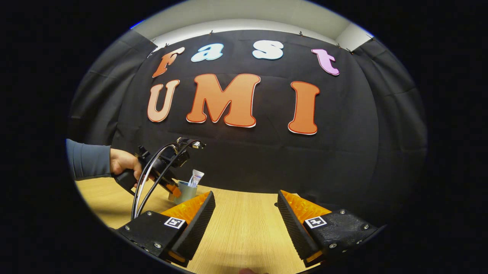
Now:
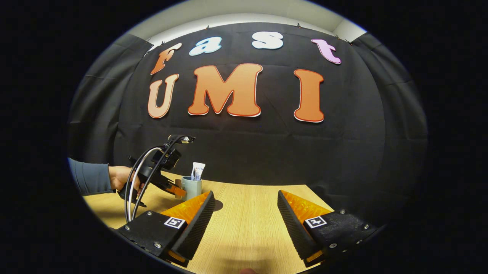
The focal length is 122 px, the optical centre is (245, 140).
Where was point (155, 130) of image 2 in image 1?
[153, 134]
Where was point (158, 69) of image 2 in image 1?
[160, 72]
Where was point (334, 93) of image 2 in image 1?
[330, 105]
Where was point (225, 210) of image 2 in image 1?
[217, 214]
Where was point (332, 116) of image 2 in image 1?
[326, 128]
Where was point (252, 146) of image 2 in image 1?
[245, 155]
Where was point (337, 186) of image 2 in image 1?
[329, 196]
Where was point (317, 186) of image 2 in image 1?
[309, 195]
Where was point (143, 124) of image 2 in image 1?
[141, 127]
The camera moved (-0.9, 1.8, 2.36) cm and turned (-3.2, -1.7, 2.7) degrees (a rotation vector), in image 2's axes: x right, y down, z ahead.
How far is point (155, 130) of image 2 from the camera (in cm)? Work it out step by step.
In image 1: (153, 134)
Lens distortion: too large to triangulate
Estimated depth ≈ 61.6 cm
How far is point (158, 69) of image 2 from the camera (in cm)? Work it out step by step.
In image 1: (160, 72)
Lens distortion: too large to triangulate
Estimated depth ≈ 56.6 cm
